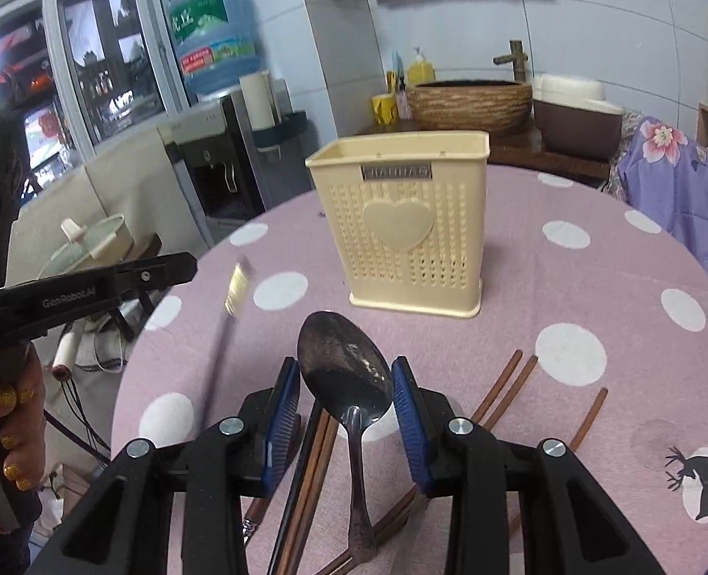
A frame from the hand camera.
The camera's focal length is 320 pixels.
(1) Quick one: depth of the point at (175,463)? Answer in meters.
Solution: 0.06 m
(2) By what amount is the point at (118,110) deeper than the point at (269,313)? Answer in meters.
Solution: 0.42 m
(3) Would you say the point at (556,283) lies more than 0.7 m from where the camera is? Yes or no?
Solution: no
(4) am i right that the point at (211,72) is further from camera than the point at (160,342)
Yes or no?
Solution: yes
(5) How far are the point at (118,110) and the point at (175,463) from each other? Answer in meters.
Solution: 1.26 m
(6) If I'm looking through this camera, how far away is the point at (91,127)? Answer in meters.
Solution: 0.70 m
